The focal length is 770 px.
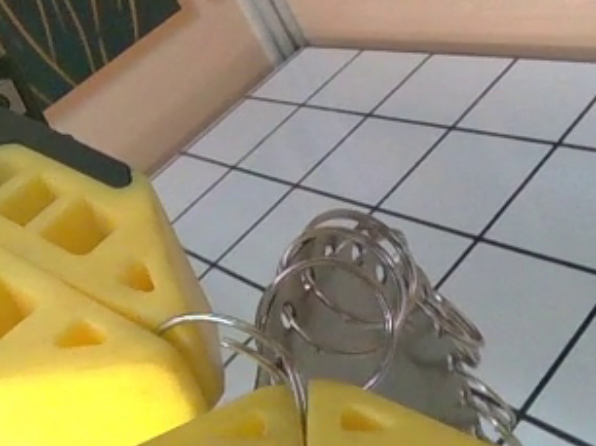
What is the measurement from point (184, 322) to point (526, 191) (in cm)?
45.6

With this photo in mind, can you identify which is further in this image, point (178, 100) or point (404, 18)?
point (178, 100)

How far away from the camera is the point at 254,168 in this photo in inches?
28.55

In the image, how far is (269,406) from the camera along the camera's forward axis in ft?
0.282

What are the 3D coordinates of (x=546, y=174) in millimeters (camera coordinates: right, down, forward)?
(171, -34, 531)

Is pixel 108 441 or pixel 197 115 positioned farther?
pixel 197 115

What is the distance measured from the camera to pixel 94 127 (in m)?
0.822

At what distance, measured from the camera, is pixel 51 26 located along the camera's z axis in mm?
771

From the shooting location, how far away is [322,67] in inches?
32.65

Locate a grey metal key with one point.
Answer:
(448, 357)

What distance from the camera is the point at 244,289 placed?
590mm

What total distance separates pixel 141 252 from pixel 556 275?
389mm

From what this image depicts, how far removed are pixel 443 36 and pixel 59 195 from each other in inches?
26.35

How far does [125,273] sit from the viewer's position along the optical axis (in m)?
0.113

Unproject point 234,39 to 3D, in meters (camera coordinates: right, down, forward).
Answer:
(-0.075, -0.218, 0.901)

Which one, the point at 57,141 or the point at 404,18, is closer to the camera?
the point at 57,141

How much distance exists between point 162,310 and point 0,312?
0.025m

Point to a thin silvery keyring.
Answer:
(232, 324)

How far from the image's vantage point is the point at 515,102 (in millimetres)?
612
